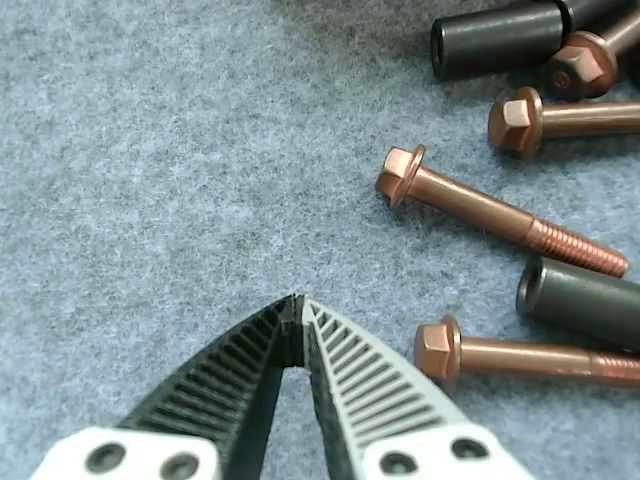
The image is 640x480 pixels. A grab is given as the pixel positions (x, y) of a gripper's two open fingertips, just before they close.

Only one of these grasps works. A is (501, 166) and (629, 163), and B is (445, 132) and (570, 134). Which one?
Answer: B

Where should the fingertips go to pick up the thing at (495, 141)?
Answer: [[450, 136], [567, 123]]

